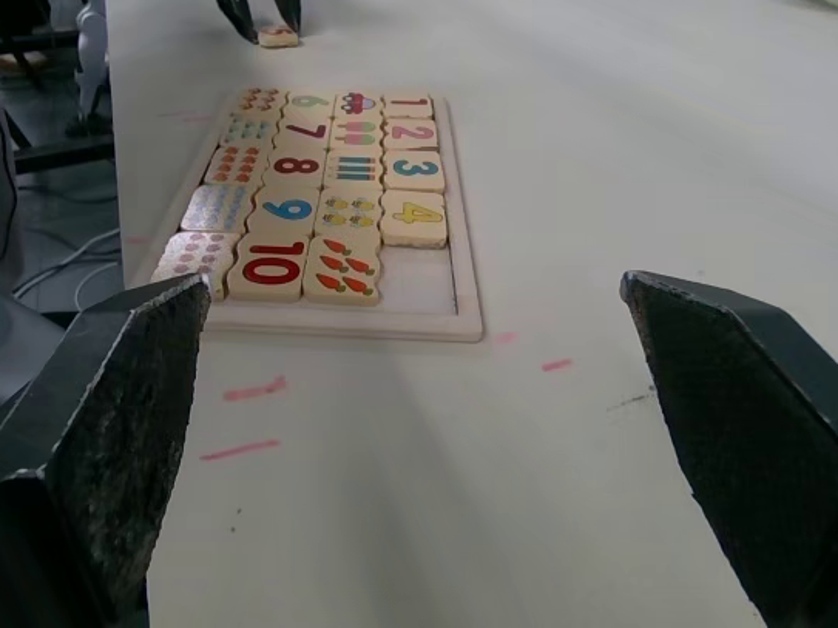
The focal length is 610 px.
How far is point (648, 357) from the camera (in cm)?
9.8
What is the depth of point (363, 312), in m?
0.224
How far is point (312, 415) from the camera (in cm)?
18.8
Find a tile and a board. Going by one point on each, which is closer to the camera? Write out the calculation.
Tile: pixel (278, 34), depth ≈ 44.5 cm
Board: pixel (468, 324), depth ≈ 22.0 cm
Comparison: 22.0 < 44.5
Closer: board
